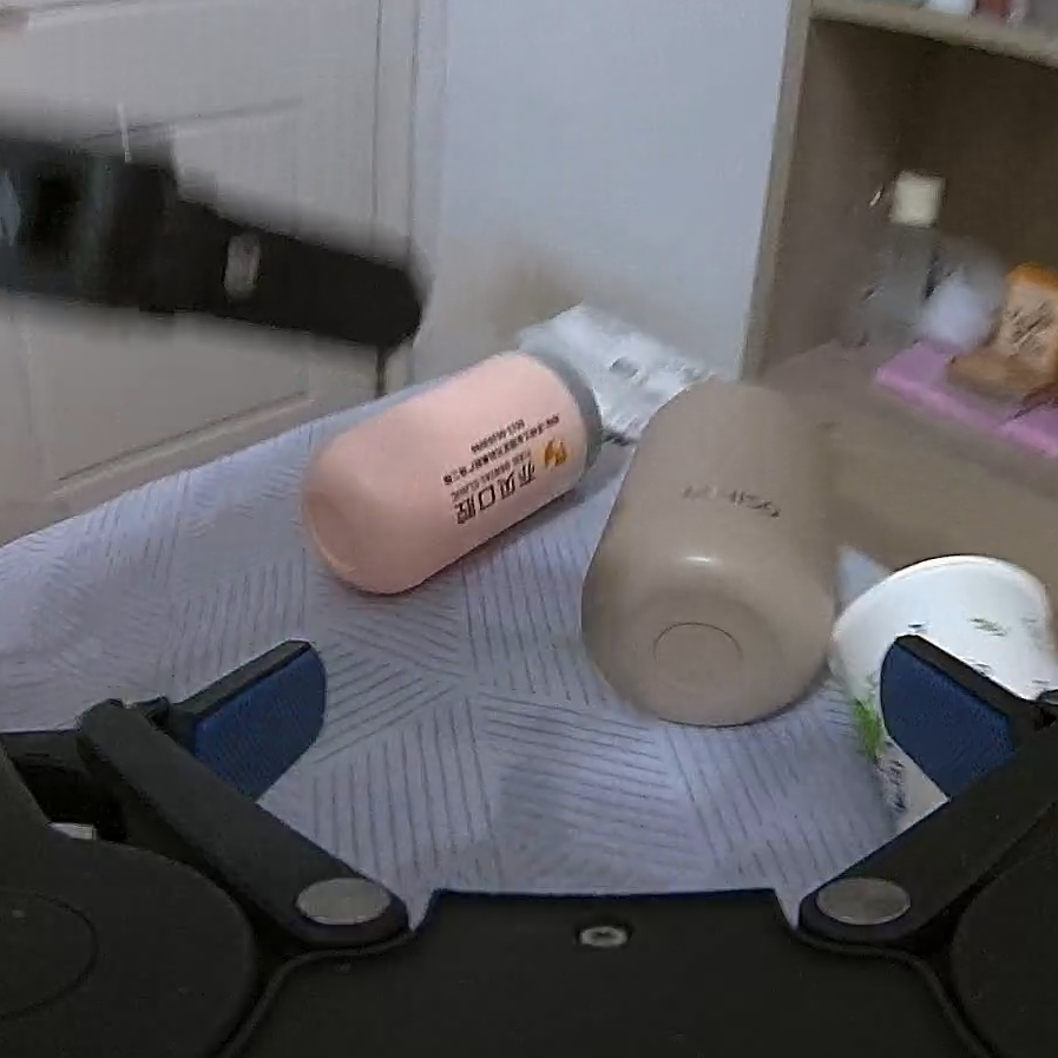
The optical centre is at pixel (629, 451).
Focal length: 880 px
(1) Give the 3D coordinates of the pink bottle relative to the camera origin, in centimetres, with the axis convention x right, y down, z forward.
Solution: [-4.9, 0.4, 29.7]
(2) Give me the signed offset of the beige tumbler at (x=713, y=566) from the camera along each of the axes x right, y down, z forward, in centimetres.
Solution: [2.8, 3.2, 23.4]
